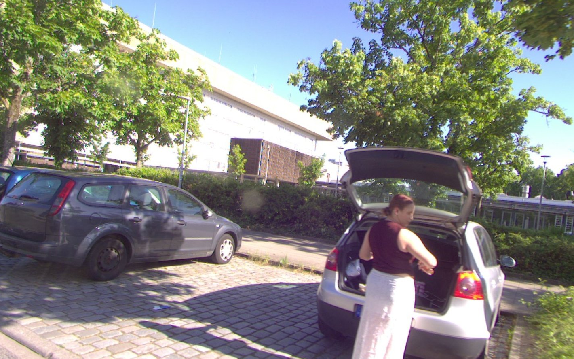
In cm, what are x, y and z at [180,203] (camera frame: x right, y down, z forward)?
(-186, 40, 698)

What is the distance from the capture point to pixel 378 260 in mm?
3288

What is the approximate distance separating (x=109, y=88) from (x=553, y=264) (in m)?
11.5

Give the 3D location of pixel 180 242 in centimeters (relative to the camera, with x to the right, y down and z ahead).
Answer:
(-185, 105, 695)

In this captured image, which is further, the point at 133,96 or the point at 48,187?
the point at 133,96

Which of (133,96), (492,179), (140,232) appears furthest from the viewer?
(492,179)

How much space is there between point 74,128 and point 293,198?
55.2ft

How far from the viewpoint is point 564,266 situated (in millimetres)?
9520

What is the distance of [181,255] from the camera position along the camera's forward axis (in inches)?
279

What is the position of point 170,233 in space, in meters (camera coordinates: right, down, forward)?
(-1.95, 0.88, 6.71)

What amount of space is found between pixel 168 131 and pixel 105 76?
29.3ft

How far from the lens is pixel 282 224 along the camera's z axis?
14247 mm

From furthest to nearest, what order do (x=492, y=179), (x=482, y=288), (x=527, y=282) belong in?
(x=492, y=179)
(x=527, y=282)
(x=482, y=288)

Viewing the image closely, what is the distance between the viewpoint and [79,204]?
5.53 m

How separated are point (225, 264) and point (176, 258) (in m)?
1.40

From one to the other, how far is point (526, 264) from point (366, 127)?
588 cm

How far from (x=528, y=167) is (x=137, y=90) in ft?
76.3

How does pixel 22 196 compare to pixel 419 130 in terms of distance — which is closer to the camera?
pixel 22 196

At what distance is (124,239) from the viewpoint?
20.1 feet

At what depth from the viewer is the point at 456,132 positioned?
14.5m

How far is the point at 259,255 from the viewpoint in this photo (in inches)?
358

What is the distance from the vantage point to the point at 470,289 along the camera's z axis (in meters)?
3.40

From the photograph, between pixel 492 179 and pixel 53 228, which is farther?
pixel 492 179
